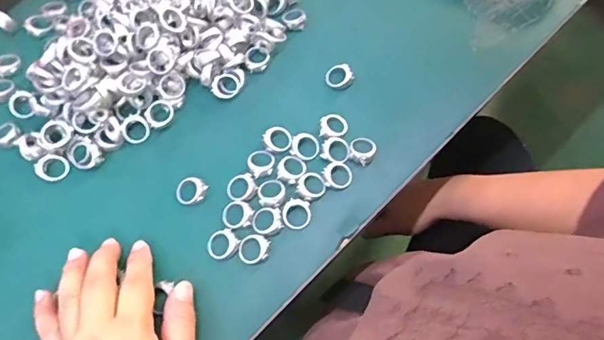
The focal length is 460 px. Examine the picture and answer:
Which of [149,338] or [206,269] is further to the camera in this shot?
[206,269]

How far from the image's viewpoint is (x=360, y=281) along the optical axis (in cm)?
42.9

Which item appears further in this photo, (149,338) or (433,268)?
(149,338)

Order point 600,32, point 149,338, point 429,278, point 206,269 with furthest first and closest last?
point 600,32
point 206,269
point 149,338
point 429,278

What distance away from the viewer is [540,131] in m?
1.31

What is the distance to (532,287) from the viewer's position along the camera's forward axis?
20.5 centimetres

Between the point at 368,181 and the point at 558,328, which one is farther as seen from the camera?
the point at 368,181

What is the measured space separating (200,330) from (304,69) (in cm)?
23.1

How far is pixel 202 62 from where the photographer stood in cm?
39.3

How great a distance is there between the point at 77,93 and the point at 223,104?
11.3 centimetres

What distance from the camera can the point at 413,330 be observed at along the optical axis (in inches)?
9.23

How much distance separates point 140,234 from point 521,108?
1.20 meters

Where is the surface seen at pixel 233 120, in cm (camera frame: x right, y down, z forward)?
(-5.7, -4.2, 38.9)

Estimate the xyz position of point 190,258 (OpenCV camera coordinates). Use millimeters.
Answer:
(-83, 66, 347)

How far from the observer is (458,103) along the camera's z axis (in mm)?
394

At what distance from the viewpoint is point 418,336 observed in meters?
0.22

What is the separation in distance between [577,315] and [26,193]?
390 mm

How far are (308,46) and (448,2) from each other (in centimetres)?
14.1

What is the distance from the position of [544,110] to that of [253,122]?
1.15 meters

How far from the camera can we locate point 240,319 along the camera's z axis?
13.05 inches

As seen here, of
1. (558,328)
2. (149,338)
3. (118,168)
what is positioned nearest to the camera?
(558,328)

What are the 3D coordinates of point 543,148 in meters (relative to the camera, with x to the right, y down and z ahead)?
(0.718, -0.064, 1.337)

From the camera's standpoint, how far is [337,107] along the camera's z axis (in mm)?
391
